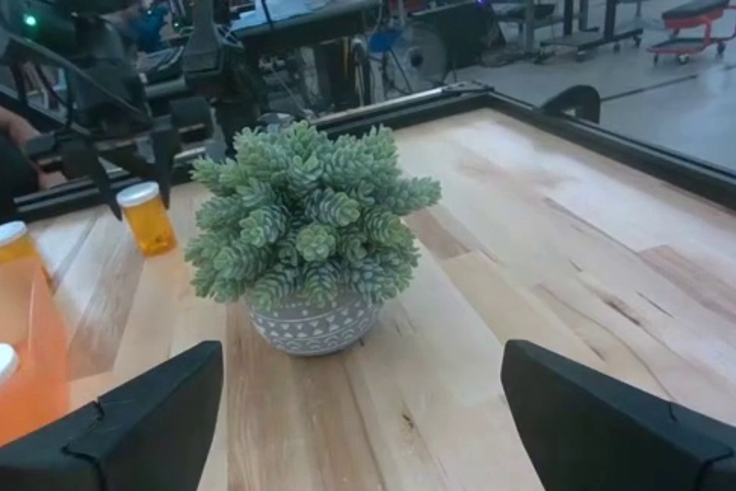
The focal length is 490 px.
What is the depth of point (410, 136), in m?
0.684
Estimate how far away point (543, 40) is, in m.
4.443
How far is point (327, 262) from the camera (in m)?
0.274
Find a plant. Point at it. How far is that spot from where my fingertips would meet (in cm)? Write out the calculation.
Where the fingertips would meet: at (364, 357), depth ≈ 10.9 cm
Plant: at (307, 234), depth ≈ 26.1 cm
Forward = object depth - fingertip depth = 26.1 - 10.9 = 15.2 cm
Right of the fingertips ≈ -1.6 cm
Down from the fingertips ≈ -3.9 cm
Straight-line distance = √(forward² + right² + down²) = √(15.2² + (-1.6)² + (-3.9)²) = 15.8 cm
